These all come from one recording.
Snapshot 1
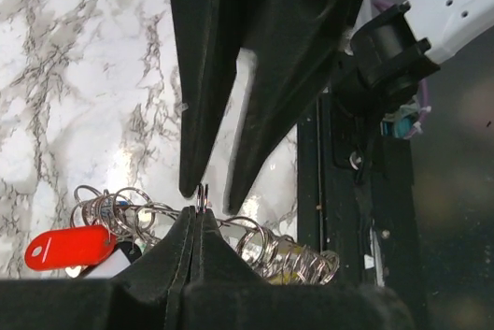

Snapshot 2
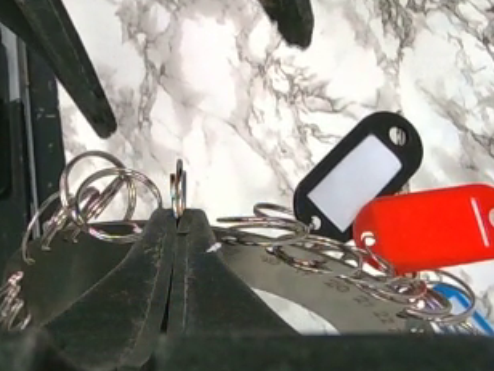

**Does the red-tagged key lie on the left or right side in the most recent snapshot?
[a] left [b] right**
[b]

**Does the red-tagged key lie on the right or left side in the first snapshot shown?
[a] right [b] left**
[b]

